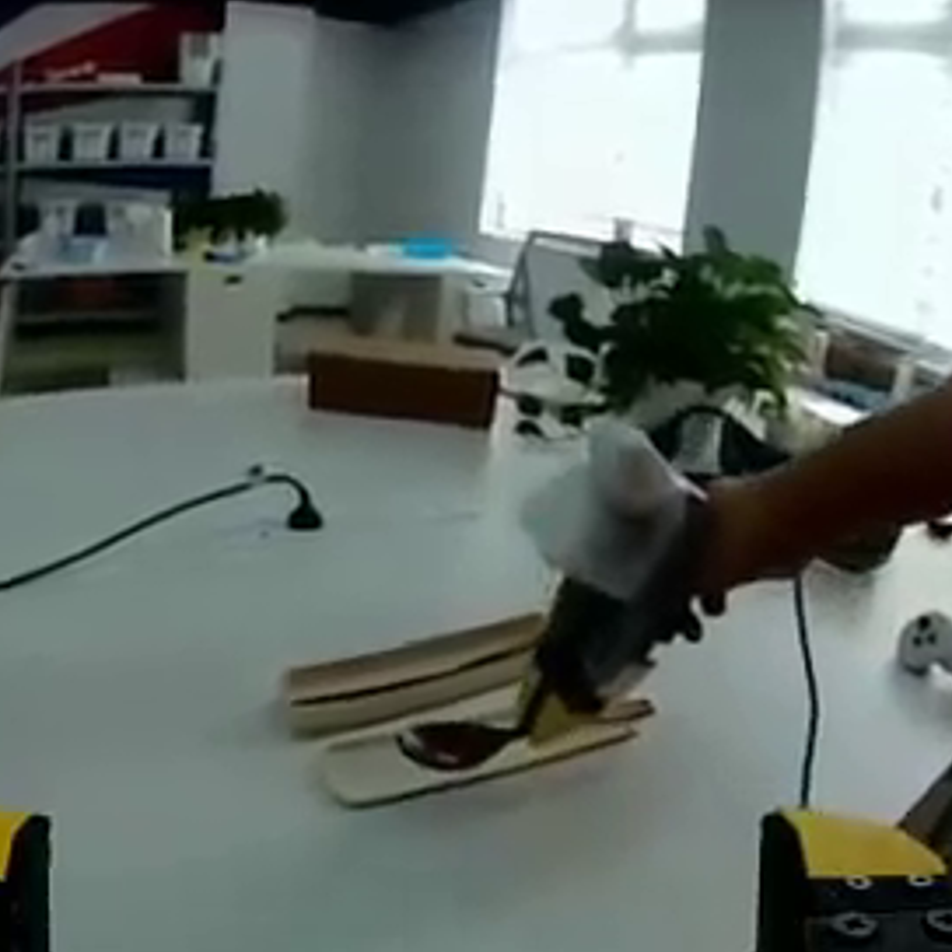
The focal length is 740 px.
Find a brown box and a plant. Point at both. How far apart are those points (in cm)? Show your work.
Brown box: at (362, 372), depth ≈ 115.3 cm
Plant: at (712, 320), depth ≈ 106.4 cm
Offset across the image ≈ 54.6 cm
Depth offset = 115.3 − 106.4 = 8.9 cm
Distance = √(offset across the image² + depth offset²) = √(54.6² + 8.9²) = 55.3 cm
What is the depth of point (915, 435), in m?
0.288
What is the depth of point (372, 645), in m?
0.594
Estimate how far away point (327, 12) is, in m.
5.490
